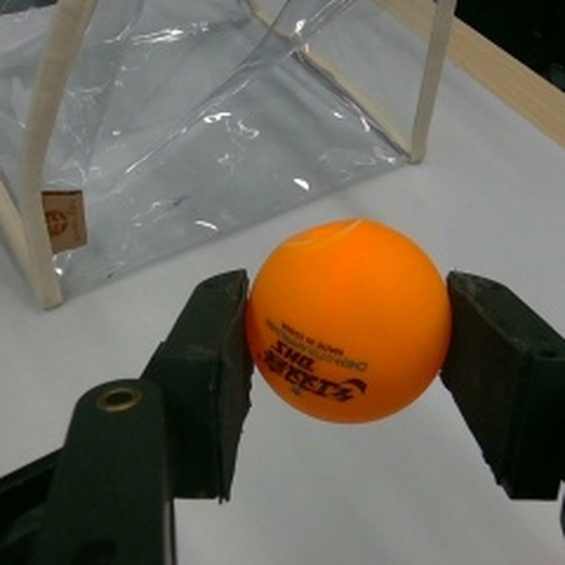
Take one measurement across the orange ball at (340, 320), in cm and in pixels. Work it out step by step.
Real span ≈ 3.3 cm
Endpoints: (248, 320), (450, 320)
Span in the image = 450 - 248 = 202 px
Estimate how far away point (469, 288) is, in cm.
8.7
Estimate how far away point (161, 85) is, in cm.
36.2
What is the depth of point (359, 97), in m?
0.373
